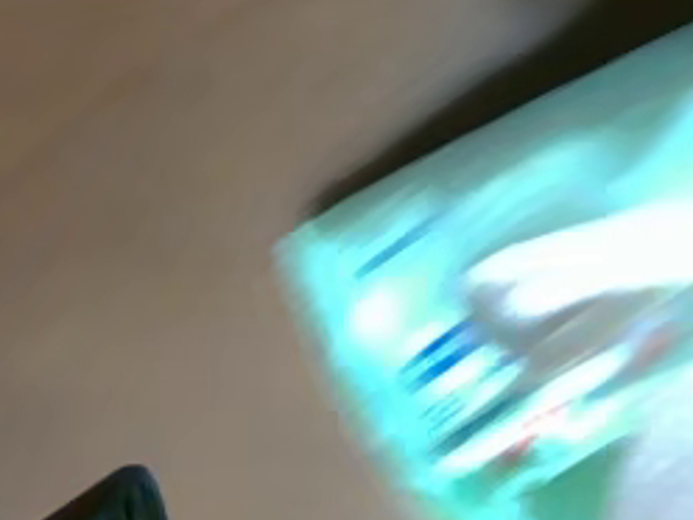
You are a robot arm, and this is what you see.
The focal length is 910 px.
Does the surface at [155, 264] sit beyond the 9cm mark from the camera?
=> Yes.
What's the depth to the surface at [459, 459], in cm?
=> 15.3
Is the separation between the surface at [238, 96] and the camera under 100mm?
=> No.
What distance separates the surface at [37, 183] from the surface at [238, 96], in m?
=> 0.059
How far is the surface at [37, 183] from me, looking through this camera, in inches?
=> 8.2
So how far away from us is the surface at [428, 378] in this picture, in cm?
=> 14.8
